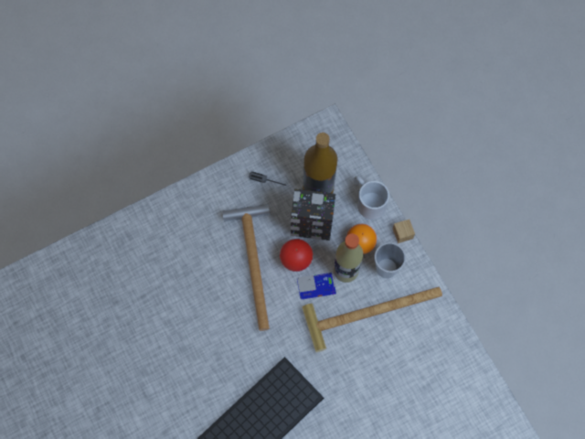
- the bottle near column 348, row 259 camera distance: 7.6ft.
- the box near column 312, row 214 est. width: 0.3ft.
